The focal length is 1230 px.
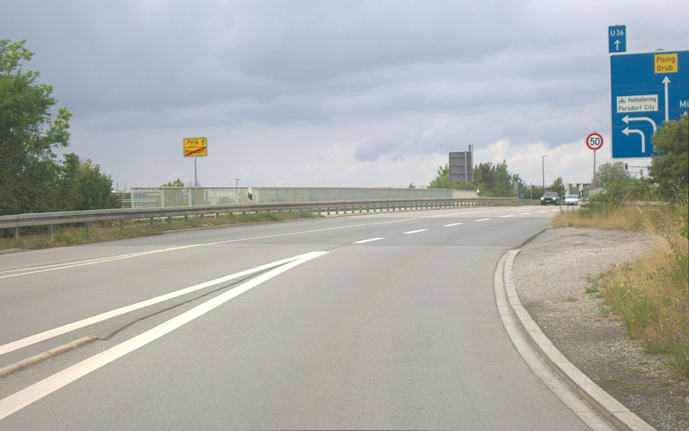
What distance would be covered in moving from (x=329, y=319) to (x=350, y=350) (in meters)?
2.68

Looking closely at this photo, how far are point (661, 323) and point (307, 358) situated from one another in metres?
3.54

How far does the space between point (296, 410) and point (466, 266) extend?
15.1 m

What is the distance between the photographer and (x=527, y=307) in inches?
624

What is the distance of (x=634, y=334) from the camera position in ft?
40.2

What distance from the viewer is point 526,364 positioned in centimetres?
1122

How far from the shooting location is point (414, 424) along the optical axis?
8.27 metres

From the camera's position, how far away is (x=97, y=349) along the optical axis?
12.0 metres

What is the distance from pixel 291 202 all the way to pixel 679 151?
92.0 ft

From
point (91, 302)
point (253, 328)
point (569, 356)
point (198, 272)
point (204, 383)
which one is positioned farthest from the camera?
point (198, 272)

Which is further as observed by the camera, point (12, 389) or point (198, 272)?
point (198, 272)

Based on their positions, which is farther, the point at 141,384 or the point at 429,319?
the point at 429,319

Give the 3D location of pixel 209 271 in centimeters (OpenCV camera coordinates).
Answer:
(-244, 110, 2250)

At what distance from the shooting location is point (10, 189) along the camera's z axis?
36801 millimetres

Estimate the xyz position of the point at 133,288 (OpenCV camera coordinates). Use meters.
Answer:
(-3.27, 1.20, 19.31)

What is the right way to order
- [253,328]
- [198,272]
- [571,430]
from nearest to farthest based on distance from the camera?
[571,430], [253,328], [198,272]

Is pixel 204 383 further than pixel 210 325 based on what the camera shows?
No

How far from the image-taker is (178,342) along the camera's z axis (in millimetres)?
12751

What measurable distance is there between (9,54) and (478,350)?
28811 mm

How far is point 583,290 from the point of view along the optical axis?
56.8ft

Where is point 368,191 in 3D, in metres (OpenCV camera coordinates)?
(1.54, -1.14, 71.02)

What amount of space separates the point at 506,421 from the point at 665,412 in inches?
42.3

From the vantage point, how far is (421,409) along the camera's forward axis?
887 centimetres
